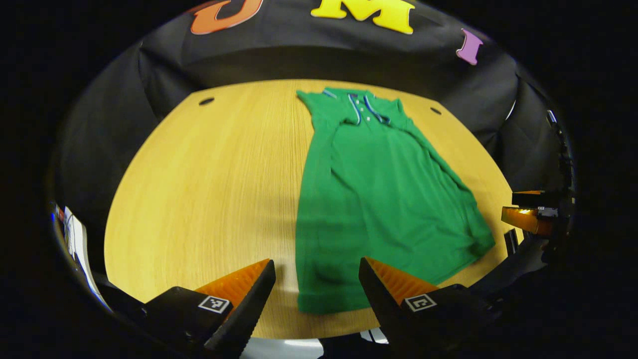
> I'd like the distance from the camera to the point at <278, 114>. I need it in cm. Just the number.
28.1
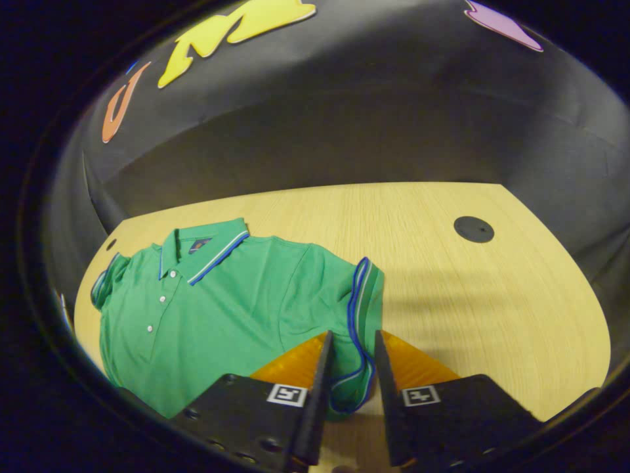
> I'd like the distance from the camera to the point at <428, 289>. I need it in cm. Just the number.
15.1
